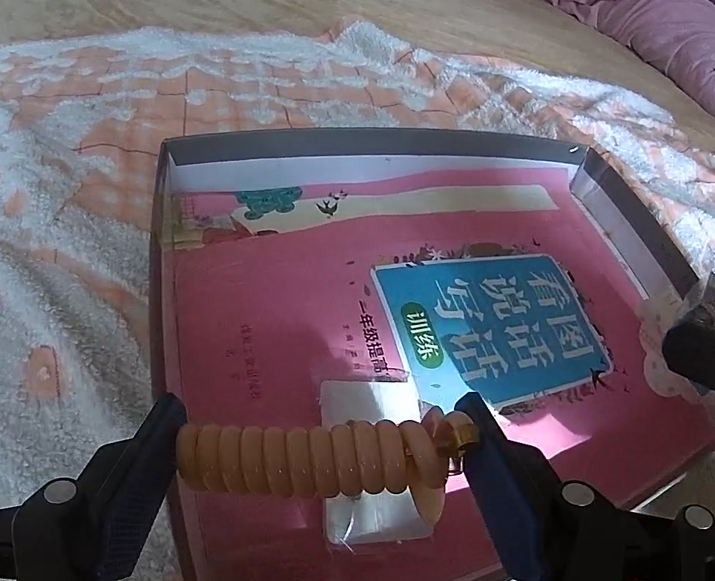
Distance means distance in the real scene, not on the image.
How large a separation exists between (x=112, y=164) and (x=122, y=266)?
0.091 metres

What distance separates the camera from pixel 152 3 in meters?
0.470

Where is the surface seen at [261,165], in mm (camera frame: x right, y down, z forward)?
(-53, -71, 247)

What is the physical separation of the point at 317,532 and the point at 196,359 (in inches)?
3.40

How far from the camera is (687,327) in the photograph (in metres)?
0.128

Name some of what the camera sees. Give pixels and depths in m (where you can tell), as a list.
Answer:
- shallow grey box [170, 336]
- small clear bag [369, 524]
- orange coiled bracelet [311, 460]
- purple duvet [652, 2]: 0.761 m

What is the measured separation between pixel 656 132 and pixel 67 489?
654 millimetres

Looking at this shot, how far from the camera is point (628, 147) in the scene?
407 mm

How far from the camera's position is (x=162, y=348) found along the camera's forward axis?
15.1 cm

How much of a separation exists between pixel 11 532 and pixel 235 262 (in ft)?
0.568

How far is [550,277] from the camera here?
256mm

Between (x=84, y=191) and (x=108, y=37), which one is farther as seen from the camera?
(x=108, y=37)

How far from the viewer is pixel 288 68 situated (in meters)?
0.372

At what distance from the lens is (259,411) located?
0.174 meters

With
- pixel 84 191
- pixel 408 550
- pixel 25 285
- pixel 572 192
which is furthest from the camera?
pixel 572 192

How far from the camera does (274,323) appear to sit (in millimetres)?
201

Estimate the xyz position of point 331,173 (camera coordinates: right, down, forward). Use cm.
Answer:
(-1.5, -7.0, 26.7)

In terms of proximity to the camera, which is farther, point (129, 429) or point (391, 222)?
point (391, 222)
